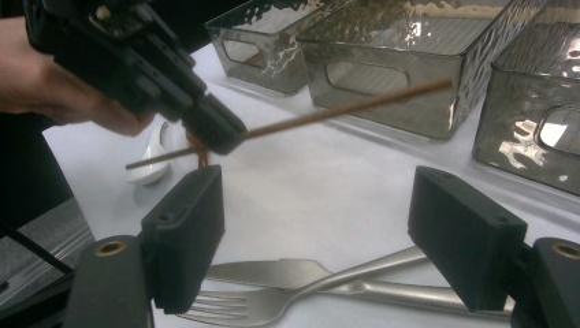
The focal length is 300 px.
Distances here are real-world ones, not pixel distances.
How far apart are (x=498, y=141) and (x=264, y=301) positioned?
0.185 m

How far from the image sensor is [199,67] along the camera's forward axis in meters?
0.499

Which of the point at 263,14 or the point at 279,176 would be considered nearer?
the point at 279,176

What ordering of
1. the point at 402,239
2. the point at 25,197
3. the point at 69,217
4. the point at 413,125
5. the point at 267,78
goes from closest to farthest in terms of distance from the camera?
the point at 402,239
the point at 413,125
the point at 267,78
the point at 25,197
the point at 69,217

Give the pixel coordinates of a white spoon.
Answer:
(147, 167)

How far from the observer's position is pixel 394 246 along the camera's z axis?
0.631 ft

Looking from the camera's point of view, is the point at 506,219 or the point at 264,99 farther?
the point at 264,99

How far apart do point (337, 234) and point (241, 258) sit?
7.0 centimetres

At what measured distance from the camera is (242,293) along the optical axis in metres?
0.189

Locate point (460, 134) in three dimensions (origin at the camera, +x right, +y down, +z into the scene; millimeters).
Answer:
(144, -25, 249)

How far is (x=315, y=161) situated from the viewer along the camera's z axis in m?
0.268

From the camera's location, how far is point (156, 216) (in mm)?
69

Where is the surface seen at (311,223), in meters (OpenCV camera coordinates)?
(0.016, 0.044, 0.220)

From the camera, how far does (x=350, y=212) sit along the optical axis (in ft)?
0.720

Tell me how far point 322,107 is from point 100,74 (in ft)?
0.701

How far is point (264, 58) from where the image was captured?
34.5 centimetres

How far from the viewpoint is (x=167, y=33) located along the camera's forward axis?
0.674 feet

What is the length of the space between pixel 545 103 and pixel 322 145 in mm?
163
